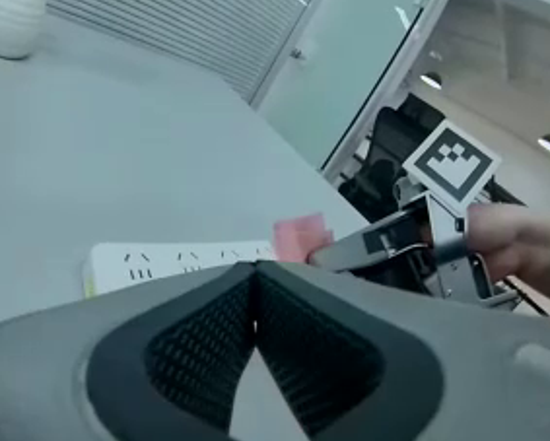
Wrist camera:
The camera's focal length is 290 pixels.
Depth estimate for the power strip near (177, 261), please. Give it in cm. Around 23.3 centimetres
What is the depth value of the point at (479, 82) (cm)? Around 380.3 centimetres
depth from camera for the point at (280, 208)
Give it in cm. Around 46.2 centimetres
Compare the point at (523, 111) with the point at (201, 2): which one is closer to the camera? The point at (201, 2)
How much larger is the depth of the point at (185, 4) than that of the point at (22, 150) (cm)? Around 52.4 centimetres
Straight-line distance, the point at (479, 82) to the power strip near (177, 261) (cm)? Around 532.5 centimetres
